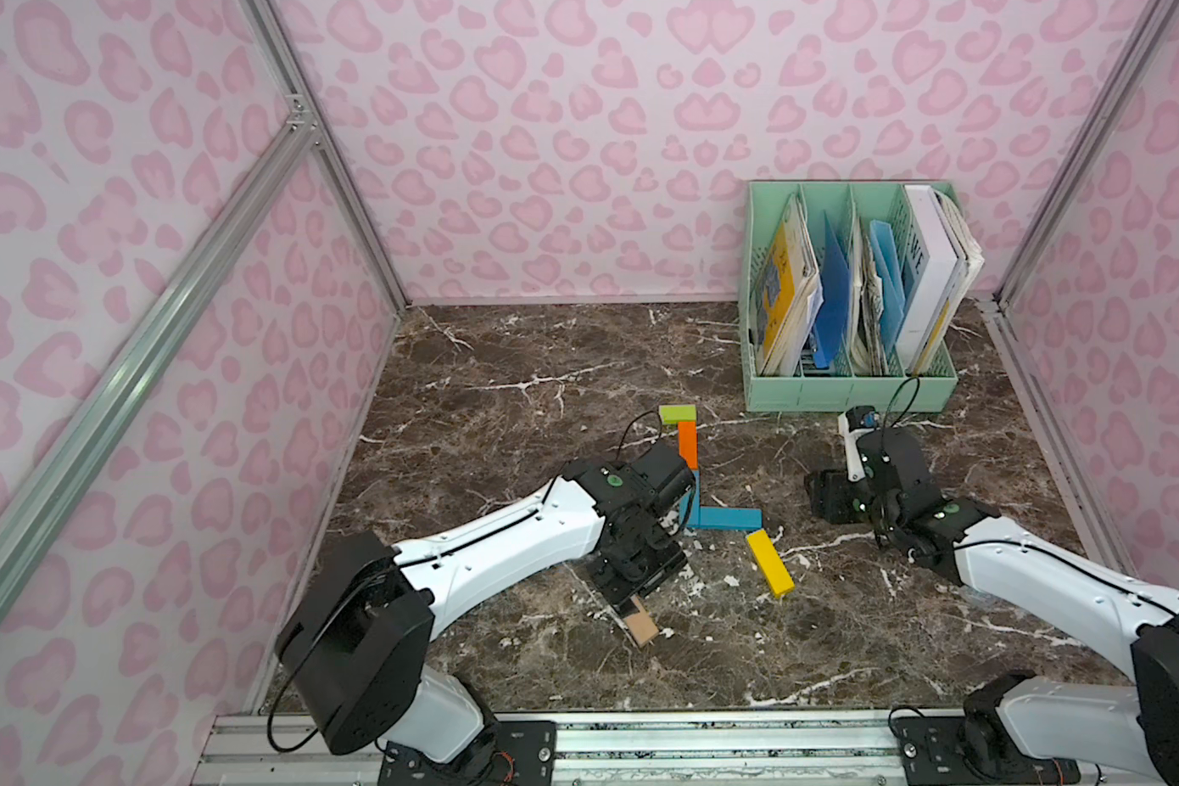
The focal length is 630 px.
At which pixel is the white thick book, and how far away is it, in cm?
(939, 296), 96.7 cm
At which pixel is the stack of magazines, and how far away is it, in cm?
(866, 348), 102.8 cm
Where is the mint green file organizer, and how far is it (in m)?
(850, 297), 0.958 m
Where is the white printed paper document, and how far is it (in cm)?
(786, 317), 97.8 cm
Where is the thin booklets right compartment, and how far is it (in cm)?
(946, 321), 99.2 cm
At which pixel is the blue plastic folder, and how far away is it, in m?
(829, 348), 1.144 m
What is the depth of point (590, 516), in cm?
56.5
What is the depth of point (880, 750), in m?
0.762
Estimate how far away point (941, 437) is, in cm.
103.5
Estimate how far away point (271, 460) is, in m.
0.898
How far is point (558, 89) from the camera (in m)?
0.956
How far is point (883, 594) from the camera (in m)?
0.875
